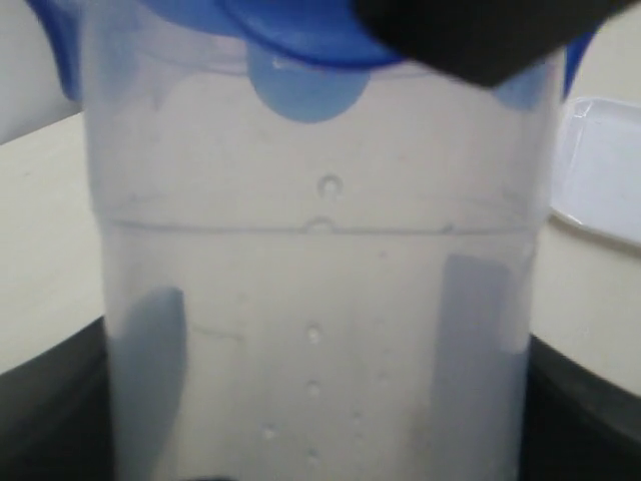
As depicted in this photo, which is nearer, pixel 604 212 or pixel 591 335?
pixel 591 335

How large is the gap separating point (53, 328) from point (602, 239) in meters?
0.279

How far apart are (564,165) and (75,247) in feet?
0.989

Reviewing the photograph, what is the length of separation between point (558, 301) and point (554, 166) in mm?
122

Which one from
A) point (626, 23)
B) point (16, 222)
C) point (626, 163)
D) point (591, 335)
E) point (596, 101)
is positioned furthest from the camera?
point (626, 23)

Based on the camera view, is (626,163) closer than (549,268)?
No

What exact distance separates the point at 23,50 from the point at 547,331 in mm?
362

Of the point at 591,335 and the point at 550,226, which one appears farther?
the point at 550,226

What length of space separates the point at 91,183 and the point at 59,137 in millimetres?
73

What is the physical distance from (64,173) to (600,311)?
310mm

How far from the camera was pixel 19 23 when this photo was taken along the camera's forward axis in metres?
0.329

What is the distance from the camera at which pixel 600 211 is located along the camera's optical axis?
0.291 metres

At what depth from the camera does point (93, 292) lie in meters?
0.234

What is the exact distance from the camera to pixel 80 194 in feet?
0.969

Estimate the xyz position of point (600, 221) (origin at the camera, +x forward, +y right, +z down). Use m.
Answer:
(0.283, 0.160, 0.002)

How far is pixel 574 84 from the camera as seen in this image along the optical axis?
44.2 centimetres

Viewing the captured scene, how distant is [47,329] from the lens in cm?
21.7

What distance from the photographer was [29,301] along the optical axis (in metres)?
0.229

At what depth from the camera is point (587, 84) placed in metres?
0.442

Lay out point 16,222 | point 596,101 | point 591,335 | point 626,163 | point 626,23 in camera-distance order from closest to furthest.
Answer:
1. point 591,335
2. point 16,222
3. point 626,163
4. point 596,101
5. point 626,23

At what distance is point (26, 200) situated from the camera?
11.40 inches

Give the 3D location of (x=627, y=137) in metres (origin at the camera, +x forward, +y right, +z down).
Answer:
(0.362, 0.224, -0.058)

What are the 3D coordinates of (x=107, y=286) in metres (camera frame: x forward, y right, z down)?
(0.234, -0.099, 0.032)
